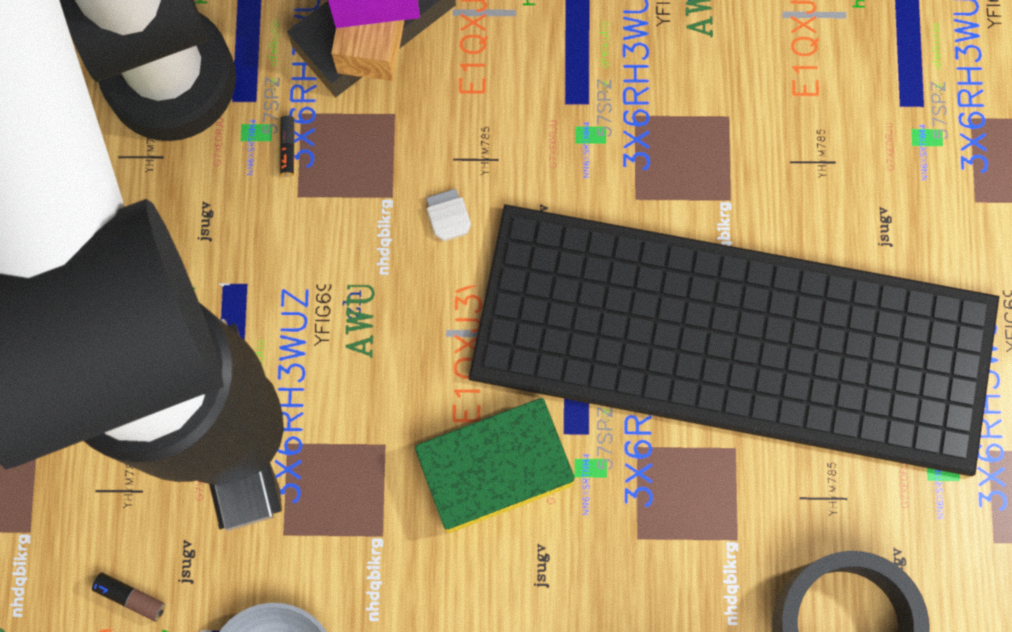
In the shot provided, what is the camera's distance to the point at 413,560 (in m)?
1.157

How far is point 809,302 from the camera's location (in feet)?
3.866

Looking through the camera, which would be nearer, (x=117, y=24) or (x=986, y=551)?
(x=117, y=24)

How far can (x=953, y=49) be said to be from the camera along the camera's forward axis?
1.238 metres

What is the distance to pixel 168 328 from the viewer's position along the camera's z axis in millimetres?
565

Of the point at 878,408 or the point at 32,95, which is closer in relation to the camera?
the point at 32,95

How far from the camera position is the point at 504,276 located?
1185 mm

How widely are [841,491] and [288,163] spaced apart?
1.507 ft

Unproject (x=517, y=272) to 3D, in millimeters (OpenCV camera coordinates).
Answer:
(8, -31, 1186)

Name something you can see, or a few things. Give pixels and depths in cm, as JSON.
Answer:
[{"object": "keyboard", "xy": [737, 340], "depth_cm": 117.3}, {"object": "battery", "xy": [287, 145], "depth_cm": 121.6}]

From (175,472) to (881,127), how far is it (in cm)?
70.5

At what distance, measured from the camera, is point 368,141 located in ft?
4.027

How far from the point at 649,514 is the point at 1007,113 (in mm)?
398

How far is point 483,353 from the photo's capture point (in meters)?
1.176

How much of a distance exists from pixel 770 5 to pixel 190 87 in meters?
0.432

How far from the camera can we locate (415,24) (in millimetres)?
1226

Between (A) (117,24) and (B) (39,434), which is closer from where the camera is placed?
(B) (39,434)

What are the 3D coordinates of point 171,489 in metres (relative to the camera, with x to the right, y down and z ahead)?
(-0.235, 0.122, 1.170)
